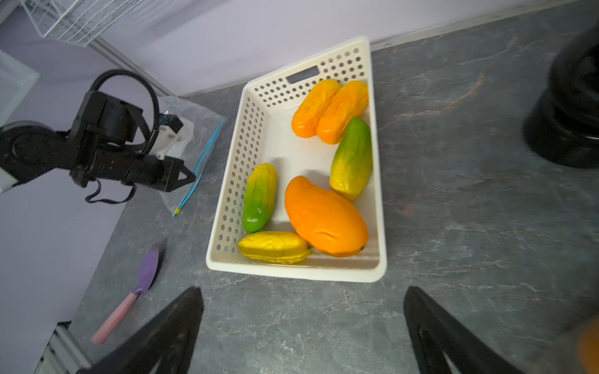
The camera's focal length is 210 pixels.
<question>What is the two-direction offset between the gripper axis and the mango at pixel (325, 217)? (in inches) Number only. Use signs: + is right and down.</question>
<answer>[1.2, 2.8]</answer>
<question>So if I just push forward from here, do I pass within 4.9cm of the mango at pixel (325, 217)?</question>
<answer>No</answer>
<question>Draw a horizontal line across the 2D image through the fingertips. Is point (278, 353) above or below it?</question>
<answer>Below</answer>
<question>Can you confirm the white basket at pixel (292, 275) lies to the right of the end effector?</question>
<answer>No</answer>
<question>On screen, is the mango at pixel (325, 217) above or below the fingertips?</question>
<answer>Above</answer>
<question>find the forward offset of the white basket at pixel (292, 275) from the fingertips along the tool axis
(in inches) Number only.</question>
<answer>4.5</answer>
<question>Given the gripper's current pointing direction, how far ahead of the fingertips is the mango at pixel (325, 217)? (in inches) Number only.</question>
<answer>6.4</answer>
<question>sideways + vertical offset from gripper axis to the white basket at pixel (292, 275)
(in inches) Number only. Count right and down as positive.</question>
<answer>[-0.4, 4.5]</answer>
